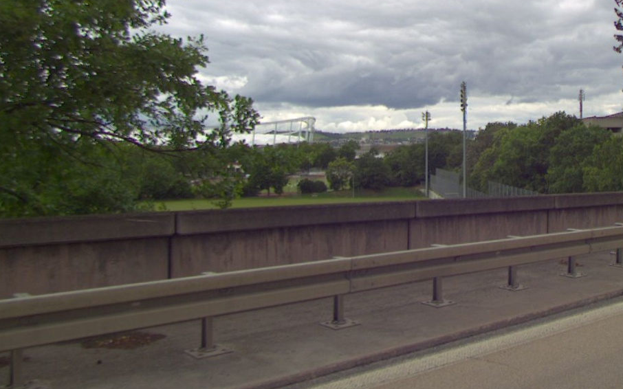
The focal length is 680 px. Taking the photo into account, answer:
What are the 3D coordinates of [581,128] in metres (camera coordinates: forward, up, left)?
(65.82, 6.42, -27.41)

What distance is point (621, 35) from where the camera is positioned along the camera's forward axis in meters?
41.8

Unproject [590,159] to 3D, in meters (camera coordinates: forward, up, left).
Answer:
(62.45, 3.22, -26.90)

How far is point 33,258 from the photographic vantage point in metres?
5.97

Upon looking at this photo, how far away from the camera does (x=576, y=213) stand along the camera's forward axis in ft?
34.5

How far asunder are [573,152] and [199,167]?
66.0 metres

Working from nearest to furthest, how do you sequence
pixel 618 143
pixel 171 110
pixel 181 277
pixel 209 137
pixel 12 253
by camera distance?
pixel 12 253 < pixel 181 277 < pixel 171 110 < pixel 209 137 < pixel 618 143

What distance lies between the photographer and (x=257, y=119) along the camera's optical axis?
8.46 meters

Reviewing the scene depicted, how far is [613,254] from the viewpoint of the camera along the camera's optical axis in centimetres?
1038

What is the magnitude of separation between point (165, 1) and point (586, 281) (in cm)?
646

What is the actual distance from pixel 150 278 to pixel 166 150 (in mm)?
2271

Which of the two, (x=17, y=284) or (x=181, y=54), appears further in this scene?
(x=181, y=54)

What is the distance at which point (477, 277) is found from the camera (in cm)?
857

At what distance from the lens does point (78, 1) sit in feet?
21.1

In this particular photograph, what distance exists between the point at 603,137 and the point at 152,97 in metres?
63.9

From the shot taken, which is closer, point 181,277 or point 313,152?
point 181,277

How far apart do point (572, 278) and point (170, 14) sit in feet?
19.9

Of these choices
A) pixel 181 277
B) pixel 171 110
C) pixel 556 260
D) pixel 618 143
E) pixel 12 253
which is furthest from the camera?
pixel 618 143

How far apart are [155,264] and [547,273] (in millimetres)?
5077

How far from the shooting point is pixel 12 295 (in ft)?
19.2

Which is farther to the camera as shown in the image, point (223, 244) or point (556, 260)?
point (556, 260)

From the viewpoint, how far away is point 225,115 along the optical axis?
8475mm

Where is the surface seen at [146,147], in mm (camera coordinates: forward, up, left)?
(8358, 533, 1839)
